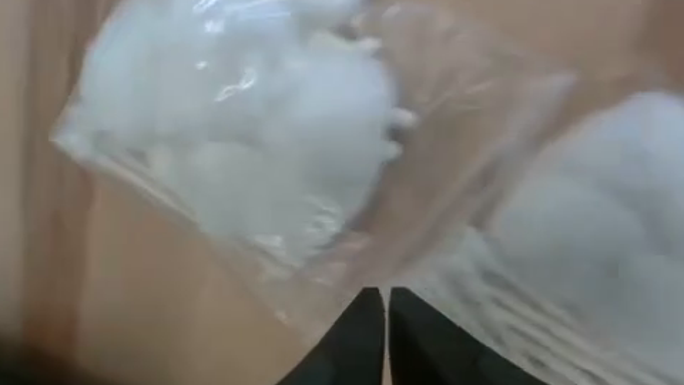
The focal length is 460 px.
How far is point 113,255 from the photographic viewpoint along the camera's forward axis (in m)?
0.153

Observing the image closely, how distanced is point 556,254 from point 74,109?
0.467 feet

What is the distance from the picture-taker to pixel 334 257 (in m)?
0.133

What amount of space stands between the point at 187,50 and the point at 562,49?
0.095m

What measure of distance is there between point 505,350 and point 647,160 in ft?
0.168

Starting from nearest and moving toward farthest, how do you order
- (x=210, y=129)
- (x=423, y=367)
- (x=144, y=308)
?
(x=423, y=367), (x=210, y=129), (x=144, y=308)

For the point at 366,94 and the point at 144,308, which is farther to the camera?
the point at 144,308

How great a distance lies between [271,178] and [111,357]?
0.096m

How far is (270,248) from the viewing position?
13.6 centimetres

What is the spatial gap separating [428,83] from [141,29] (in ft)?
0.262

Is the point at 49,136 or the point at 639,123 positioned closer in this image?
the point at 639,123

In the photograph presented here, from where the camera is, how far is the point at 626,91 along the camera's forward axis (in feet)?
0.355

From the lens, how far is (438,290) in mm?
114

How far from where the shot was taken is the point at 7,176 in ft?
0.514

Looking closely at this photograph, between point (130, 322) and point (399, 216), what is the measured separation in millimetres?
102

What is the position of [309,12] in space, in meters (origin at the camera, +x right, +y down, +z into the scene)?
(-0.008, -0.045, 0.118)

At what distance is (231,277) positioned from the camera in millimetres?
144

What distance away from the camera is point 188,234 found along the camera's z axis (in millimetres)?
144

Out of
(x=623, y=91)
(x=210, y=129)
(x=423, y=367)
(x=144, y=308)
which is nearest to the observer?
(x=423, y=367)

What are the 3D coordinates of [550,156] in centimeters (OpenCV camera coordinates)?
(4.4, -0.8, 9.8)

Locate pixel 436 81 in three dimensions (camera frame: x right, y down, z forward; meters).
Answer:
(0.024, -0.028, 0.118)

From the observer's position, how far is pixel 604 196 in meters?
0.090

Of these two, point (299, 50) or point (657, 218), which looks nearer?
point (657, 218)
